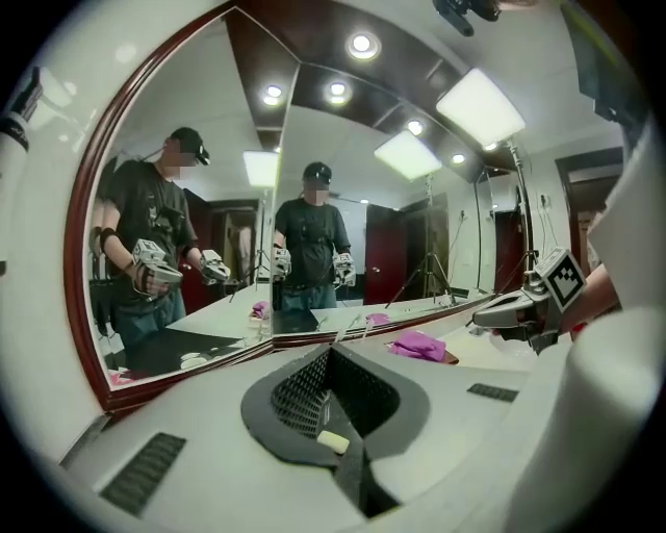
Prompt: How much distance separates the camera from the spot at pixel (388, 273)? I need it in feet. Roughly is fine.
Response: 7 feet

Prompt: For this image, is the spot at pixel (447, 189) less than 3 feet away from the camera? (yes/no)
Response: No

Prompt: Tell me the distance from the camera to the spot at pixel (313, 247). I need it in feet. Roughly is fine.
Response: 4 feet

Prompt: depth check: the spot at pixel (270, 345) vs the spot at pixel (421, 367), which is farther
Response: The spot at pixel (270, 345)

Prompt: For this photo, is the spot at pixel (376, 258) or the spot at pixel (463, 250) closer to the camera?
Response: The spot at pixel (463, 250)

